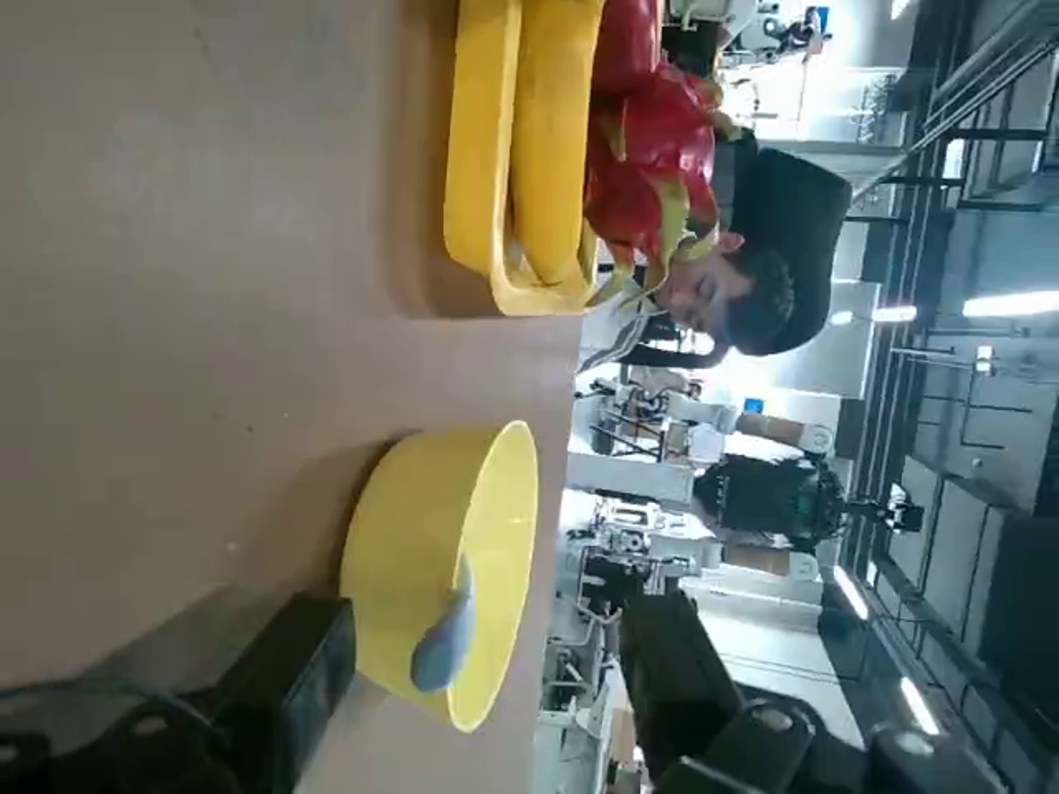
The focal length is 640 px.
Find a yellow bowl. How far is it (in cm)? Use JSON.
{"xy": [450, 495], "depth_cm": 21.0}
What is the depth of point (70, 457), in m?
0.119
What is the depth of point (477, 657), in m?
0.272
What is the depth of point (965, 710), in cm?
480.7
